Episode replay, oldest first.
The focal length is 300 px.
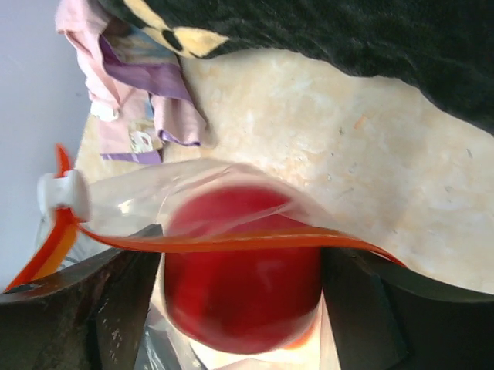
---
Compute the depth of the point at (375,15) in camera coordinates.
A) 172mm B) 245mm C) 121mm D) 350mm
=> A
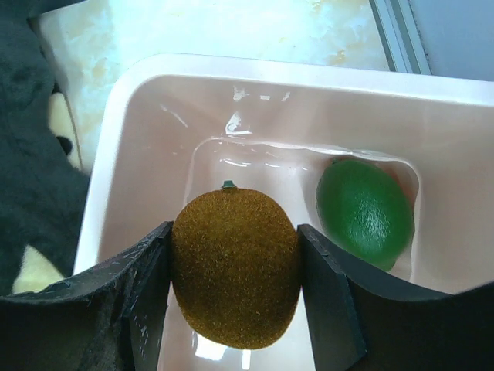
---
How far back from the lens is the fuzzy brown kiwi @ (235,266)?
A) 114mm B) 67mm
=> A
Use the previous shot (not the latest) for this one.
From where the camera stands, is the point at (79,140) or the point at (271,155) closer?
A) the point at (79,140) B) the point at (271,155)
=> B
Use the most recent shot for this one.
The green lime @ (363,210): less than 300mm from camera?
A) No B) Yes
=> B
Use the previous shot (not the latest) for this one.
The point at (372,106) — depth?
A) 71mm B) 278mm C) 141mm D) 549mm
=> B
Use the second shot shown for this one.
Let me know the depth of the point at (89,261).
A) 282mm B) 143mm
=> B
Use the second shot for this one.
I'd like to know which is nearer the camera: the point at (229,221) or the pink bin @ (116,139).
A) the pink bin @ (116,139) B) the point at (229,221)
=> B
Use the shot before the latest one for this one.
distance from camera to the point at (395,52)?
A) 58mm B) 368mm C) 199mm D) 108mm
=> C
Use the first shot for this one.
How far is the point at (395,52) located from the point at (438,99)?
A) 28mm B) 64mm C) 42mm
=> C
